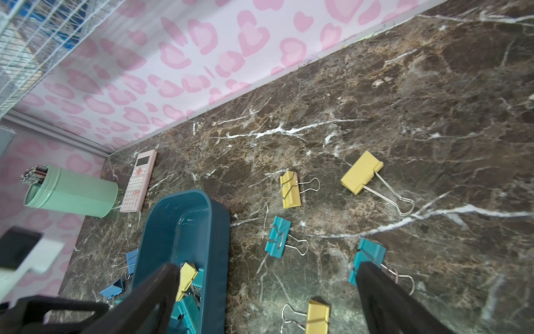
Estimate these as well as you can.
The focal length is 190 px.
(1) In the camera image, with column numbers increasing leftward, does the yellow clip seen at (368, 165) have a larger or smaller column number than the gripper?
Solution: smaller
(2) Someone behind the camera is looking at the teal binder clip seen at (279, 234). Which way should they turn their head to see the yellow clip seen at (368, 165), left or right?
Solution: right
